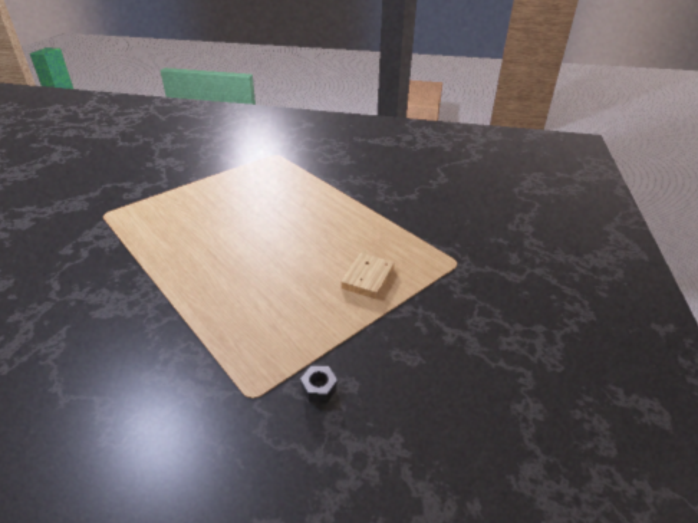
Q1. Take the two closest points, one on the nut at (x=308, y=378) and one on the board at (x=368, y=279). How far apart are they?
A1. 13.1 cm

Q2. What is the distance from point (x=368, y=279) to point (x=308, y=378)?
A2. 17.2 cm

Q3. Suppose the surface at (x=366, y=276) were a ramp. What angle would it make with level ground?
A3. 0 degrees

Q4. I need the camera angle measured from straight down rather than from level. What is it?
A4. 51 degrees

